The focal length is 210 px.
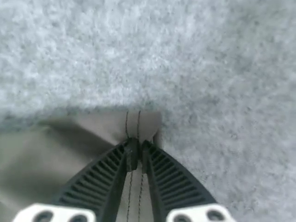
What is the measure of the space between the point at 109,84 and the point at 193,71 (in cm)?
4.8

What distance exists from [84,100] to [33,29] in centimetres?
4.5

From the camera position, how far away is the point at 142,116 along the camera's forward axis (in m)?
0.122

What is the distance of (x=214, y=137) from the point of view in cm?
12.9

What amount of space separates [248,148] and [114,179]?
3.43 inches

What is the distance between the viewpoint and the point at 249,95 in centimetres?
12.4

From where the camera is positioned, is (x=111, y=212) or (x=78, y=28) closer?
(x=111, y=212)

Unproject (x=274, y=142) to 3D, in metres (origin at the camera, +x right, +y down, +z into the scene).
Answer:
(0.077, 0.020, 0.133)

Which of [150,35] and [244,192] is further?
[244,192]

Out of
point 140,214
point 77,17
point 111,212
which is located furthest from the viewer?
point 140,214

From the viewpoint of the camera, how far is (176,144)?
129 millimetres

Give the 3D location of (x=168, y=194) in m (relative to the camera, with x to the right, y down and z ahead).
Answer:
(0.007, 0.034, 0.086)

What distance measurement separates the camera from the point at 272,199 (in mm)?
142

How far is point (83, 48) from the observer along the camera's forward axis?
0.114 meters

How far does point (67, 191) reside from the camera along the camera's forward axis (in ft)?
0.274

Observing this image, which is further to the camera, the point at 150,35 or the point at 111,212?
the point at 150,35

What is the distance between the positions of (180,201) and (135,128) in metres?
0.050

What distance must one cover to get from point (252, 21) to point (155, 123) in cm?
7.8

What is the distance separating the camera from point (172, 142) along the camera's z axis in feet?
0.422

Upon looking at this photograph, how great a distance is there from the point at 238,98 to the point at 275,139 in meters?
0.038

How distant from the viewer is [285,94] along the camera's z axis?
0.126m

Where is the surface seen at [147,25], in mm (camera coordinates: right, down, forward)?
(-3, -46, 112)

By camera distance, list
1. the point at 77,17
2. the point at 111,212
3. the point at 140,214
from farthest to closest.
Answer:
the point at 140,214 → the point at 77,17 → the point at 111,212
